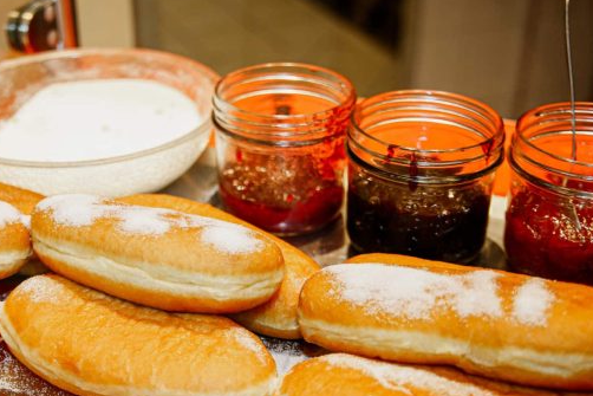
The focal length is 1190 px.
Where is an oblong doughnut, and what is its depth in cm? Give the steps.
Location: (137, 354)
Endpoints: (0, 316), (267, 391)
Size in the image = √((267 − 0)² + (391 − 316)²) = 277 px
Real size ≈ 16.0 cm
Distance from the camera = focal length × real size / size in the image = 1190 × 16.0 / 277 = 68.7 cm
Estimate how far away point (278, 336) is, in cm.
73.0
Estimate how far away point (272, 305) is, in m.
0.723
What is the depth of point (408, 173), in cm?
74.9
